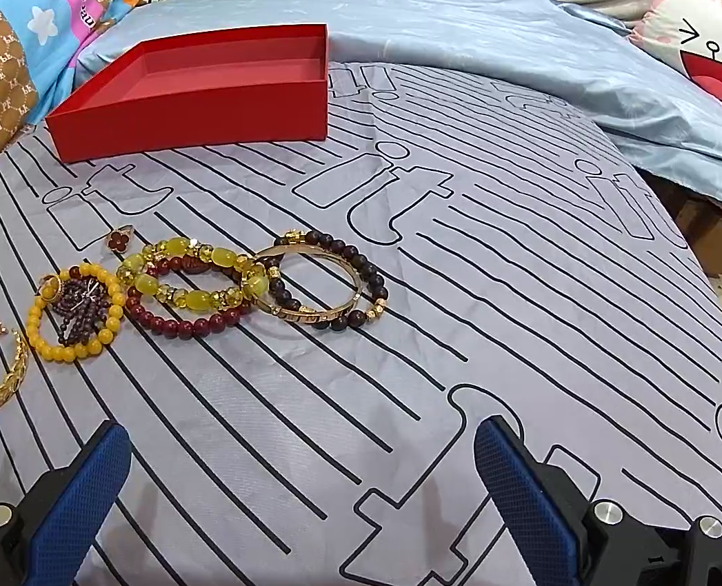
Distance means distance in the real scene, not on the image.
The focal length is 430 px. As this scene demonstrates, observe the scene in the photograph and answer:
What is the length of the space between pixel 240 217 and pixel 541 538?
0.230m

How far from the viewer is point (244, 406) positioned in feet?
0.549

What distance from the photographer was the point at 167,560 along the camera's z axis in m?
0.118

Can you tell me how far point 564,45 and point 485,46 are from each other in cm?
23.7

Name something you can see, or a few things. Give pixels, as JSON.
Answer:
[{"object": "gold bangle", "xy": [328, 284]}]

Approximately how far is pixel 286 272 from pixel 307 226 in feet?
0.126

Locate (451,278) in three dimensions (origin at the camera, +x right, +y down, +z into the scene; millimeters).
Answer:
(48, -8, 223)

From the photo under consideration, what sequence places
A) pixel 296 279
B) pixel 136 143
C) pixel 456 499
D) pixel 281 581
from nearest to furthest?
pixel 281 581
pixel 456 499
pixel 296 279
pixel 136 143

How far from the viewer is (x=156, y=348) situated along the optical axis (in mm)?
183

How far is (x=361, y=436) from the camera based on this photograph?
0.531ft

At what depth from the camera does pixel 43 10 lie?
14.29 inches

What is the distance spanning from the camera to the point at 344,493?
14.4cm

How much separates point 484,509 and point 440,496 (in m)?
0.018

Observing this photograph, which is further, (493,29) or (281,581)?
(493,29)

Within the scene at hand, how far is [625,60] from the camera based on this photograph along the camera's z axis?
62.8 cm

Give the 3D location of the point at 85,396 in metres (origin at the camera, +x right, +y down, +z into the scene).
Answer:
(-0.124, 0.047, 0.161)

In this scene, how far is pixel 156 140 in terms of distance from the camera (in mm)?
300

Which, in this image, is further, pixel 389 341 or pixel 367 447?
pixel 389 341
